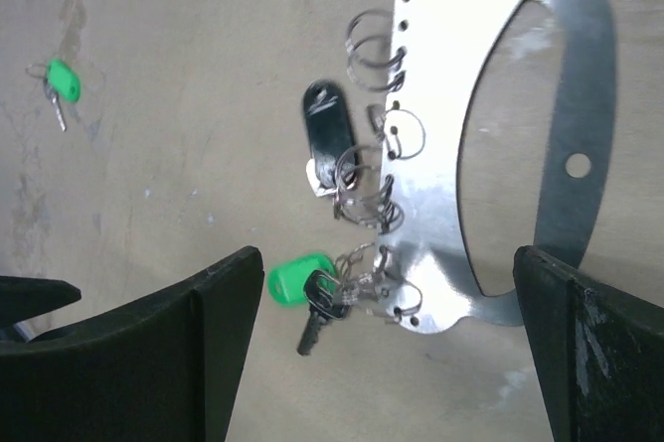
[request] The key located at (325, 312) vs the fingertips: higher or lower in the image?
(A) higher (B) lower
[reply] (B) lower
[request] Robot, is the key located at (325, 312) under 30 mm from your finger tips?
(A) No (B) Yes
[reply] (A) No
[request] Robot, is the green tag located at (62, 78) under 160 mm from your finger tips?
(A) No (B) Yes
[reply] (A) No
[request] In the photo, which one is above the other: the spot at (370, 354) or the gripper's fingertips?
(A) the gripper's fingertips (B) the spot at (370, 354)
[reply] (A) the gripper's fingertips
